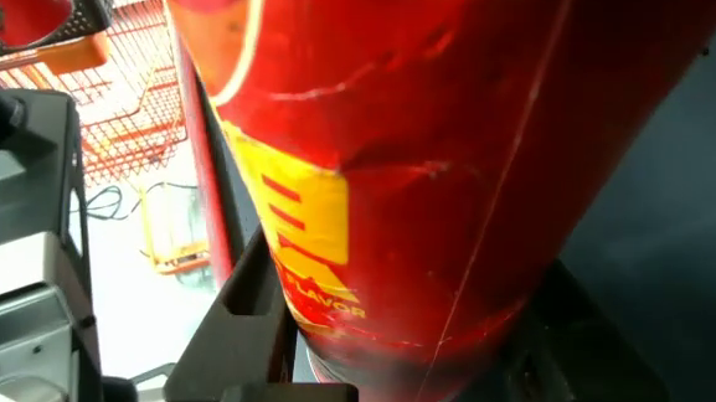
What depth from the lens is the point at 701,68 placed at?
233mm

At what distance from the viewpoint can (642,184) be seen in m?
0.218

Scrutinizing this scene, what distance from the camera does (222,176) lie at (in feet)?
0.809

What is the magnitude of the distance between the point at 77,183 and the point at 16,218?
2.57 inches

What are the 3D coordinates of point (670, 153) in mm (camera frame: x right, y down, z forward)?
(177, -27, 224)

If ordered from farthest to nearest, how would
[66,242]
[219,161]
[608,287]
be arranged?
[66,242]
[219,161]
[608,287]

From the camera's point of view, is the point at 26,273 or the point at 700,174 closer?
the point at 700,174

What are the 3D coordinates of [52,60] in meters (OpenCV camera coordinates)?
(-0.433, -0.200, 0.578)

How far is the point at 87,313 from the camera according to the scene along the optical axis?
0.336 m

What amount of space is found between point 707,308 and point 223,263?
23.2 centimetres

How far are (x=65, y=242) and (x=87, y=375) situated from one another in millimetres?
112

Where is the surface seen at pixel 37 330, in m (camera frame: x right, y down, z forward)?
(-0.244, 0.099, 0.308)

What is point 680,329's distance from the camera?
176 mm

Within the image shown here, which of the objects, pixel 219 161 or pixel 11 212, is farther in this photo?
pixel 11 212

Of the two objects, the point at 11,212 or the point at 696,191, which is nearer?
the point at 696,191

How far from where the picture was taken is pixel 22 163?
0.380 meters

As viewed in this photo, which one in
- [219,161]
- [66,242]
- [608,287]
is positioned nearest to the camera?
[608,287]

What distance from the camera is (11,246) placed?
325 mm

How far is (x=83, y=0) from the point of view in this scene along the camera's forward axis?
537 mm

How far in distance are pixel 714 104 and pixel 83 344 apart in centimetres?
46.1

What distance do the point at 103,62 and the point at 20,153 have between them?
29.0 cm

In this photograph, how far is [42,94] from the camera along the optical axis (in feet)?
1.432
